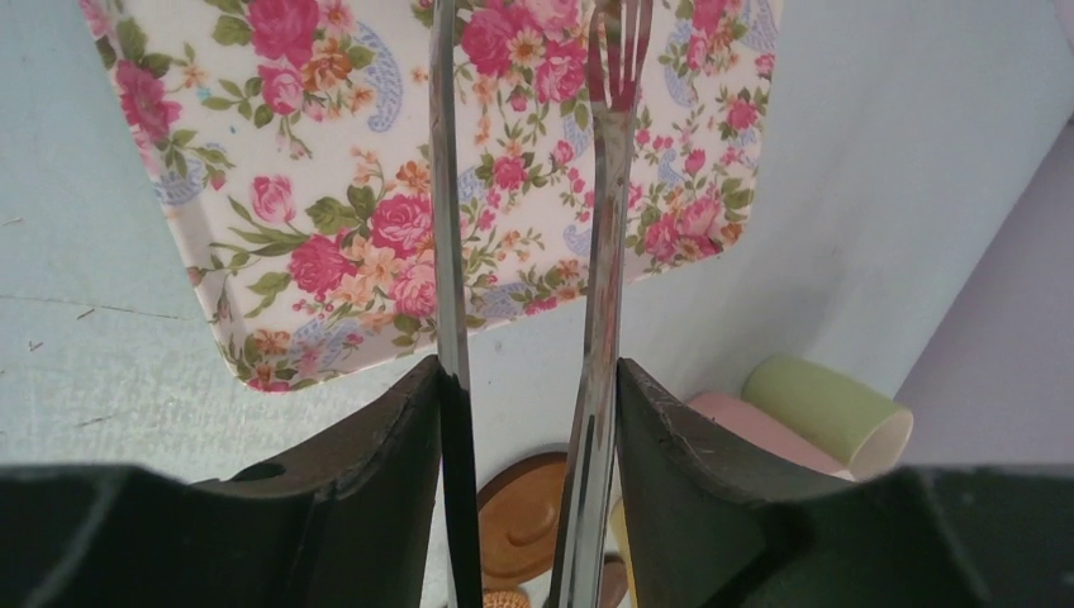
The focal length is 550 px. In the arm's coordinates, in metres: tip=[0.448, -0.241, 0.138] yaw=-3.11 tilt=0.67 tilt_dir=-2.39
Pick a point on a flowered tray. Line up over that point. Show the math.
Flowered tray: at (274, 88)
Going straight down, the gripper lands at: (394, 239)
Error right in the image ≈ -0.037 m
Error up in the image ≈ 0.065 m
Image right, in the arm's axes = (cos(yaw), sin(yaw)) = (cos(-3.11), sin(-3.11)) = (-1.000, -0.032)
Image up, in the arm's axes = (-sin(yaw), cos(yaw)) = (0.032, -1.000)
Move = error right · image right + error up · image up = -0.037 · (-1.000, -0.032) + 0.065 · (0.032, -1.000) = (0.039, -0.064) m
New position = tip + move = (0.448, -0.241) + (0.039, -0.064) = (0.487, -0.305) m
Length of the move = √(0.039² + (-0.064)²) = 0.075 m
Lined up before moving (within 0.02 m)? 0.075 ≥ 0.02, so no
